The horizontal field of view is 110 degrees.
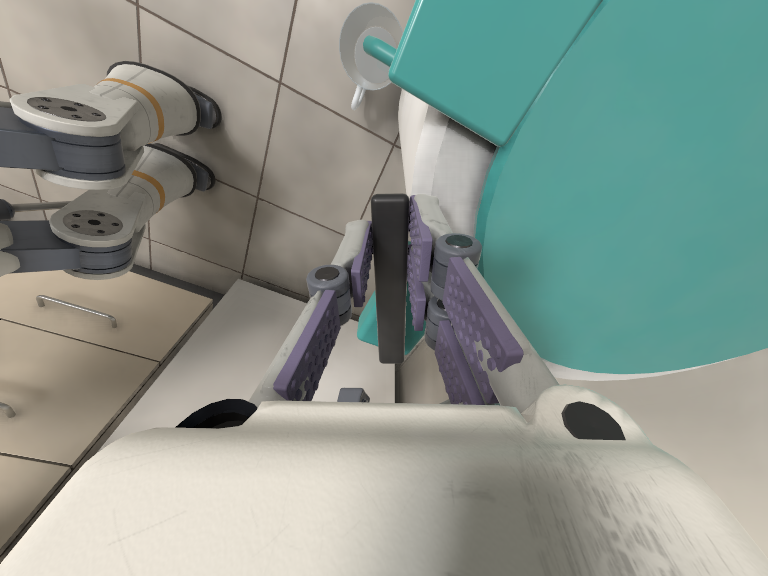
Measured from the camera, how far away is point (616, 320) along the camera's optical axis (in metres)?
0.182

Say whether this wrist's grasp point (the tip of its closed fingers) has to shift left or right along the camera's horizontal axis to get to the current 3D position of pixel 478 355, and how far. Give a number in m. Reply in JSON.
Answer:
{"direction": "right", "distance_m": 0.019}

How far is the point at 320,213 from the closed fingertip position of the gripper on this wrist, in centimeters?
75.3

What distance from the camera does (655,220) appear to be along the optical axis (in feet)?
0.461

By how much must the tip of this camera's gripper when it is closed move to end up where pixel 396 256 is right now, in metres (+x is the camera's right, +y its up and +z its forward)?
(0.003, 0.000, 0.010)

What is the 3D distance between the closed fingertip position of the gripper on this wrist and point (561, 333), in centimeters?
14.4

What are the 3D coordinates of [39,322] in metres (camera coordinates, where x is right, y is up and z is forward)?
(-0.824, -0.083, 0.650)

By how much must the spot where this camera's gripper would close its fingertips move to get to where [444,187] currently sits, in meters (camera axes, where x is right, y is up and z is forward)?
(0.030, 0.038, 0.018)

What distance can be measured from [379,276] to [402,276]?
1.2 centimetres

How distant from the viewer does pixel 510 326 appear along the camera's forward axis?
0.058 m

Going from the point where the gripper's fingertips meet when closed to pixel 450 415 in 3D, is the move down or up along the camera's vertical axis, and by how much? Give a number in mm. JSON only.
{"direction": "down", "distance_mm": 37}

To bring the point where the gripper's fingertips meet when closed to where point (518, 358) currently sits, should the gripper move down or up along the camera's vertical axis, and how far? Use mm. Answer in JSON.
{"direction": "down", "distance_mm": 30}

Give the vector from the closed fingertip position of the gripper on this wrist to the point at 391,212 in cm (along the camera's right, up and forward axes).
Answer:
(0.0, 1.8, -0.4)

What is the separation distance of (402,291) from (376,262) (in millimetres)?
23

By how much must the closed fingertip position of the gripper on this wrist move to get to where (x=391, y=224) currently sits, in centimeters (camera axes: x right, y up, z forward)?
(0.1, 1.4, 0.0)

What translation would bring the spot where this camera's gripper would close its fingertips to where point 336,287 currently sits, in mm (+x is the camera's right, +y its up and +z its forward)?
(-19, -16, -37)

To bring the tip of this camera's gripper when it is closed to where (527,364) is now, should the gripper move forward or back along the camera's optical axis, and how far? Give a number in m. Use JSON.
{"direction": "back", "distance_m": 0.075}

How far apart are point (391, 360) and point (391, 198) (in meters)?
0.112

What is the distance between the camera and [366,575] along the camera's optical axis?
2.6 centimetres

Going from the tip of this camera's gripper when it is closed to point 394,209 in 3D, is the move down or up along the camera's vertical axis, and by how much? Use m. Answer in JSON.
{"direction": "up", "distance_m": 0.019}
